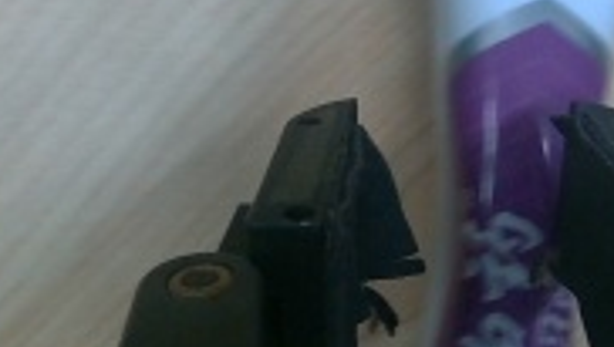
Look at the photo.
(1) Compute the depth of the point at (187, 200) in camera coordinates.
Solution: It's about 0.146 m away.
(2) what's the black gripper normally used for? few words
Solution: Grasping and holding objects
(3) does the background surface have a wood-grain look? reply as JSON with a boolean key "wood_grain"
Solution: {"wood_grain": true}
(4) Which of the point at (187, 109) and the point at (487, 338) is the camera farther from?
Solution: The point at (187, 109) lies farther out.
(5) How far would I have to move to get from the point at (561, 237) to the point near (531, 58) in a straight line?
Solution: Approximately 0.029 m.
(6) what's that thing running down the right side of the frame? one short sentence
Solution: It's a glossy purple and white package with pale lettering, possibly a tube or bottle.
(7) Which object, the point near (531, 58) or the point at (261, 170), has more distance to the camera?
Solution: The farther one is the point at (261, 170).
